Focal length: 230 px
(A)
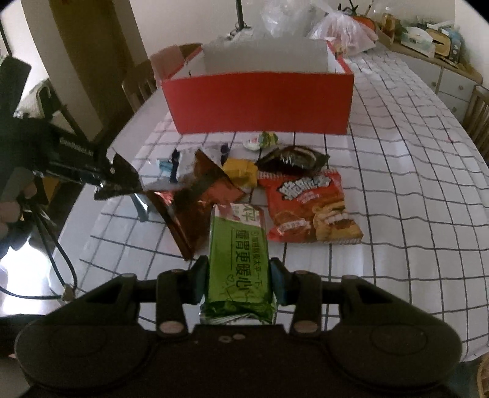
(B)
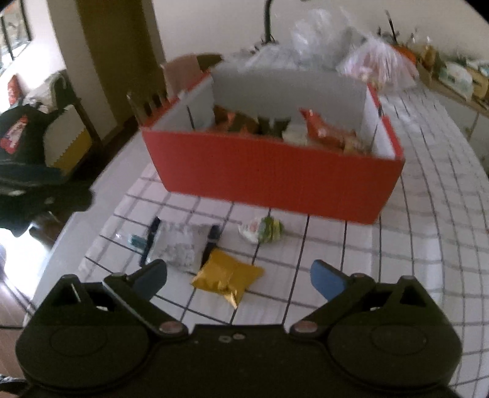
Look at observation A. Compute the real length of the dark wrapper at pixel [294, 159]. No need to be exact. I'd guess 76 mm.
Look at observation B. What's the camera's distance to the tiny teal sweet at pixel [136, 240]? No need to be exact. It's roughly 245 mm from the lens.
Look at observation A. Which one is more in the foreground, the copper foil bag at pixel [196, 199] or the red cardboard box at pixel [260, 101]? The copper foil bag is closest.
